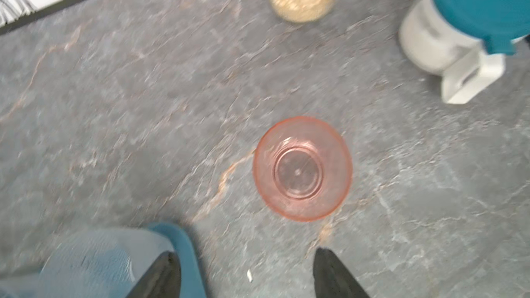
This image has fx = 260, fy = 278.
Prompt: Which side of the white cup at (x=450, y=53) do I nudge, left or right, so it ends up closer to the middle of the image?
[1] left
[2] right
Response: [2] right

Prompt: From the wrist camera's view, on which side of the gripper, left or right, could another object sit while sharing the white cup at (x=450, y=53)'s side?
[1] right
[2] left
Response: [1] right

